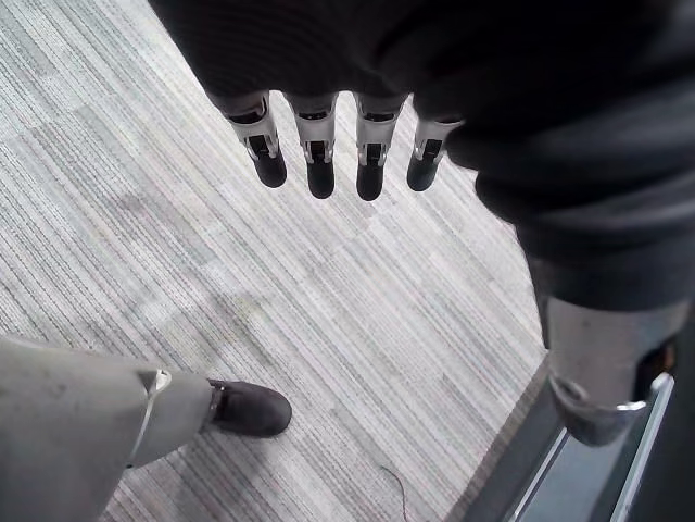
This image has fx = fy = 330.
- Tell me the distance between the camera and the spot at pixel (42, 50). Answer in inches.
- 20.9 in.
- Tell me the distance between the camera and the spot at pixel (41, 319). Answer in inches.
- 17.4 in.
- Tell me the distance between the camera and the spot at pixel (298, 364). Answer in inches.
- 20.2 in.
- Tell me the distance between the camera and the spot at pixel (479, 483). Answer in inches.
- 21.1 in.
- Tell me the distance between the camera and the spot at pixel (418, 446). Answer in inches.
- 20.8 in.
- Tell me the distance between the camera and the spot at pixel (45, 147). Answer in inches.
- 19.5 in.
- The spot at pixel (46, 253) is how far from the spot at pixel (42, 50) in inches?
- Just about 14.0 in.
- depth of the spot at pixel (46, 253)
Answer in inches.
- The spot at pixel (46, 253) sits about 18.1 in away.
